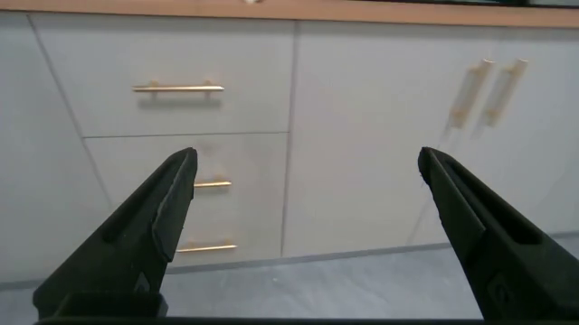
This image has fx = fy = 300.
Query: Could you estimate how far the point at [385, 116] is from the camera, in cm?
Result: 63.7 cm
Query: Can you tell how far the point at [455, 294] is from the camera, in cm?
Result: 92.9 cm
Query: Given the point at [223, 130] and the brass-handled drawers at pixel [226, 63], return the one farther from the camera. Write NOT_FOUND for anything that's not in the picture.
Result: the point at [223, 130]
